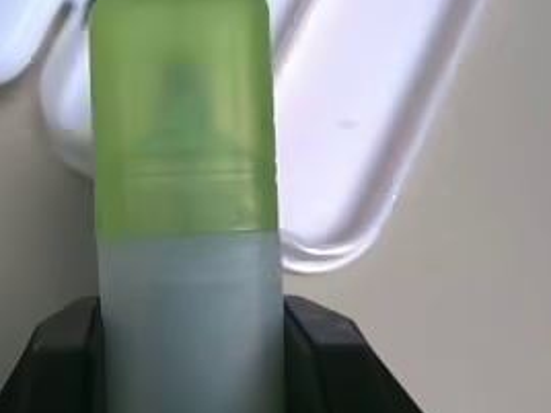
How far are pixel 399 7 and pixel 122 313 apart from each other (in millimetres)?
142

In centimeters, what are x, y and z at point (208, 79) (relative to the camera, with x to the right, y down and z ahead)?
(-0.9, -1.6, 10.3)

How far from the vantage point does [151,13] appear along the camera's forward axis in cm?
10.3

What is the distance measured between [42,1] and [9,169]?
0.040 meters

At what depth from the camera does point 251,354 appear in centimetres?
10.3

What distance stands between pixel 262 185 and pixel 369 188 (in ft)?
0.339

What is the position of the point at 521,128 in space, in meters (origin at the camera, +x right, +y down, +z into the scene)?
(0.060, -0.019, 0.218)

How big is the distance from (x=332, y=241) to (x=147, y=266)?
104 mm

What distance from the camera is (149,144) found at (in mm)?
102

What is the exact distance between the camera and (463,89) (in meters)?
0.218

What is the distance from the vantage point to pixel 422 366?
197 mm

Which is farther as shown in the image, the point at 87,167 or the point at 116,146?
the point at 87,167

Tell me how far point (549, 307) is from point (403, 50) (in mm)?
72

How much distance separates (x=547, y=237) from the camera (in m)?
0.211

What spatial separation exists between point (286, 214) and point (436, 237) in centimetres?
3.7

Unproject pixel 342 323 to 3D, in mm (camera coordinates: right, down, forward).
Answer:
(9, 16, 110)

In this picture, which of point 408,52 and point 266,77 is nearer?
point 266,77

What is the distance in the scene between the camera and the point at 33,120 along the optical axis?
7.69 inches

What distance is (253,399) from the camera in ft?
0.335

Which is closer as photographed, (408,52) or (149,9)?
(149,9)

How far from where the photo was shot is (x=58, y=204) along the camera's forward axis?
7.58 inches
